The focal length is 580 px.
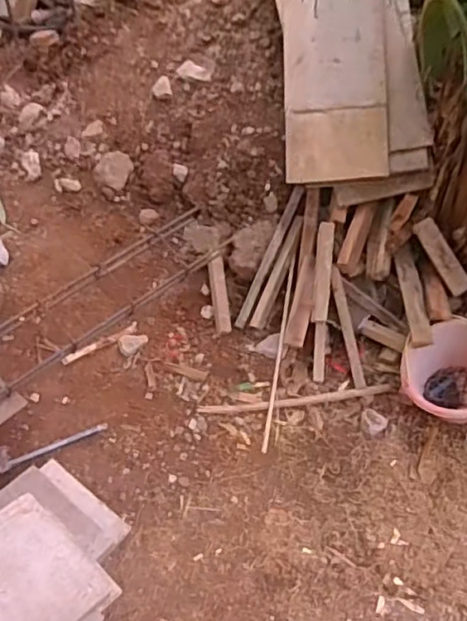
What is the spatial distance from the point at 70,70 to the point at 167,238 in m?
0.928

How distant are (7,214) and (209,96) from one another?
82.0 centimetres

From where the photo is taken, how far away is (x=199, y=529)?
60.68 inches

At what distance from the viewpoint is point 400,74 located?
1.989 meters

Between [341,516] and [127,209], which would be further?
[127,209]

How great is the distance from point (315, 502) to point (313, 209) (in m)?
0.953

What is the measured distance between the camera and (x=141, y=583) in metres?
1.435

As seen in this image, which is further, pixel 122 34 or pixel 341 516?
pixel 122 34

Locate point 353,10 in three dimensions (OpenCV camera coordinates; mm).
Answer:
(365, -890, 2029)

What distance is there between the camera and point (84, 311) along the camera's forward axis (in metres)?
1.927

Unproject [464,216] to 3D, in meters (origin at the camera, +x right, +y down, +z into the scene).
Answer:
(0.680, -0.257, 1.834)

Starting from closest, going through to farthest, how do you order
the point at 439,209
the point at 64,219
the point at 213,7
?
the point at 439,209 < the point at 64,219 < the point at 213,7

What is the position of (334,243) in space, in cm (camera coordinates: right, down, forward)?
(31.3, -18.8, 189.6)

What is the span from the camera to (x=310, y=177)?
6.397 ft

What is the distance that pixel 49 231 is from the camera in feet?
6.889

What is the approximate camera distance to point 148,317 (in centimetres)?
199.2

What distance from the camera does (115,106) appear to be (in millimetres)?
2346

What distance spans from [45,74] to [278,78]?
100.6 cm

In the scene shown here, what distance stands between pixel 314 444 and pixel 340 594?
45.2cm

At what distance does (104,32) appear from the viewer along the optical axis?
257.1 cm

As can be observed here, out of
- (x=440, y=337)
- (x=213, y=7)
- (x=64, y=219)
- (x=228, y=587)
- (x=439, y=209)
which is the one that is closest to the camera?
(x=228, y=587)

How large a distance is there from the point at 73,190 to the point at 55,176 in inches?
3.53

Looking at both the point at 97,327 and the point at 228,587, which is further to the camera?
the point at 97,327
